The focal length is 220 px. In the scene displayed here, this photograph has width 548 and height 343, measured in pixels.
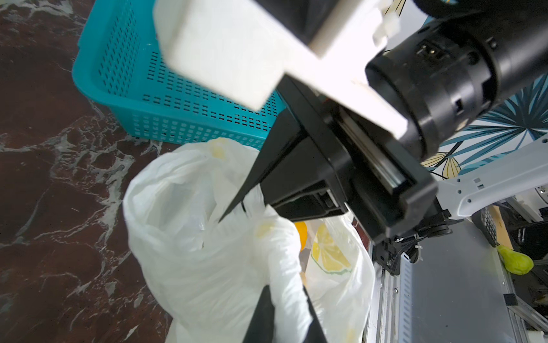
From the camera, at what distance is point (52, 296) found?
0.227 metres

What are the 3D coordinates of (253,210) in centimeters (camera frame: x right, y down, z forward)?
(-1.1, 2.0, 12.1)

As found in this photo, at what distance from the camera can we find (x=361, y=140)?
0.322ft

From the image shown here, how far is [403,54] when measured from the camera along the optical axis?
0.108m

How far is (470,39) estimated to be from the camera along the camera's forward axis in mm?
95

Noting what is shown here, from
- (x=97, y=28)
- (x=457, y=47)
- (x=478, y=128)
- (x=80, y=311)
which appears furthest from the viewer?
(x=478, y=128)

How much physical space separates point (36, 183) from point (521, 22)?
416mm

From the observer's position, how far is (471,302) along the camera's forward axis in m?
0.529

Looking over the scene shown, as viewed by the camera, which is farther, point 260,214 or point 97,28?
point 97,28

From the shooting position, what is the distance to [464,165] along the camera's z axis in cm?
66.7

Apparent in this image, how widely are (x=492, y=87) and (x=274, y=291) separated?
0.132 m

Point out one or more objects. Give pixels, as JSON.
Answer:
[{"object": "orange pear", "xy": [303, 234]}]

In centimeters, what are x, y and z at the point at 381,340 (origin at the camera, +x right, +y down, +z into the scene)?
(18.8, 27.4, 37.0)

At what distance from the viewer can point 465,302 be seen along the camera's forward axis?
51.6 cm

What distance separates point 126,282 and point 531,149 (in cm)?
55.2

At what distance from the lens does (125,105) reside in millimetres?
234

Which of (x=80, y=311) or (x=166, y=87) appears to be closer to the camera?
(x=80, y=311)

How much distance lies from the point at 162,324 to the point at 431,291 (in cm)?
54.2
